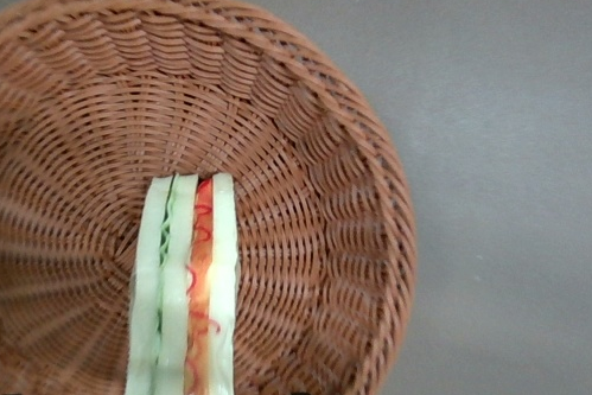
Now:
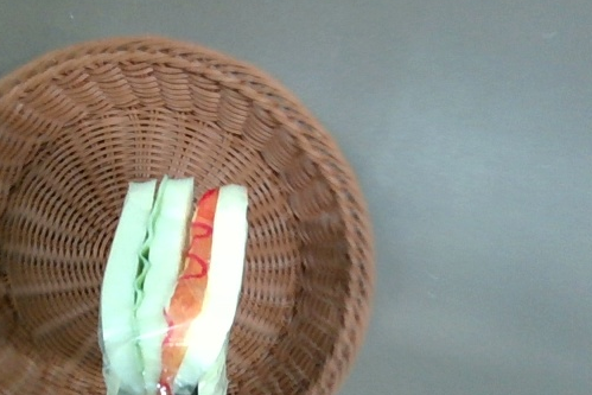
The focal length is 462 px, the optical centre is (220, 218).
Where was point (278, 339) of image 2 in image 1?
[301, 335]
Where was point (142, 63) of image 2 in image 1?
[127, 12]
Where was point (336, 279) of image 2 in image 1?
[369, 263]
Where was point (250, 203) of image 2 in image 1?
[263, 181]
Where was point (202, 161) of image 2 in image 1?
[205, 133]
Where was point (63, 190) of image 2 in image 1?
[45, 174]
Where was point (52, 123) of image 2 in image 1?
[26, 96]
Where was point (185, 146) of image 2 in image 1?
[184, 116]
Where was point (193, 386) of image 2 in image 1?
moved
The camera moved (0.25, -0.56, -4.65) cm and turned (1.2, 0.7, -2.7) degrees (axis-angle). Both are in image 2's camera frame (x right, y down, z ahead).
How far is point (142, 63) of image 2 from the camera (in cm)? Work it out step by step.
Same point in image 1: (127, 12)
Lens distortion: small
With the camera's turn undone = (127, 12) rotated by (-1.2, -0.7, 2.7) degrees = (132, 19)
Shift in y = 19 − 63 = -44 px
Pixels from centre = 19 − 218 = -199 px
Depth = (focal length × move down − pixels from centre × move ahead) / shift = (462 × (-0.56) − (-199) × (-4.65)) / (-44) = (-258.72 − 925.35) / (-44) = -1184.07 / (-44) = 26.9 cm
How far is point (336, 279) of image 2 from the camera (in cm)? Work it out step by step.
Same point in image 1: (369, 263)
Lens distortion: small
With the camera's turn undone = (369, 263) rotated by (-1.2, -0.7, 2.7) degrees = (361, 279)
Shift in x = 361 − 336 = 25 px
Pixels from centre = 361 − 220 = 141 px
Depth = (focal length × move right − pixels from centre × move ahead) / shift = (462 × 0.25 − 141 × (-4.65)) / 25 = (115.5 − (-655.65)) / 25 = 771.15 / 25 = 30.8 cm
